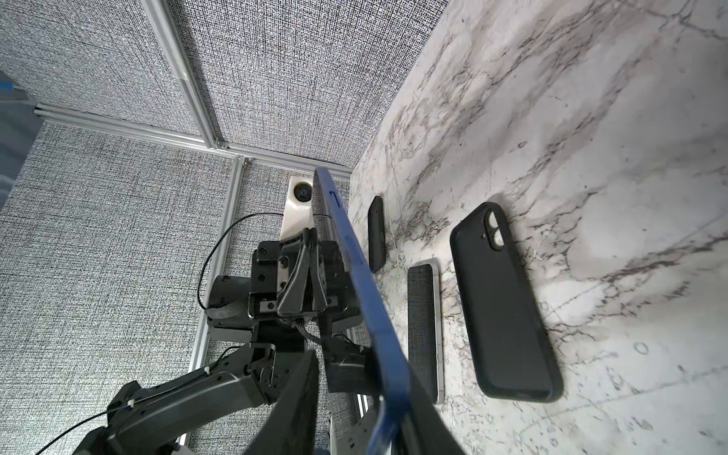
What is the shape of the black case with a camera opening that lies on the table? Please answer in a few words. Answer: Rectangular with rounded corners
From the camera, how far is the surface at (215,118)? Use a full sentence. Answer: The distance from the camera to the surface at (215,118) comes out to 74.8 centimetres.
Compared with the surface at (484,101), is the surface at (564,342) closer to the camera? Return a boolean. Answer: true
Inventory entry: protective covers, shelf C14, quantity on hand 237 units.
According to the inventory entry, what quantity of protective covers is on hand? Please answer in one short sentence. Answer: The quantity on hand is 237 units.
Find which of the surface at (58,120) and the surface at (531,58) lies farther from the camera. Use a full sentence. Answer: Looking at the surface at (58,120) and the surface at (531,58), the one further back is the surface at (58,120).
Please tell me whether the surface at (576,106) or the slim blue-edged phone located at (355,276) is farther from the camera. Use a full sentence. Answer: Of the surface at (576,106) and the slim blue-edged phone located at (355,276), the one farther from the camera is the surface at (576,106).
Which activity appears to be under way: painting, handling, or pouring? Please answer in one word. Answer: Handling
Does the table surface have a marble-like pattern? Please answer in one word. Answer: Yes
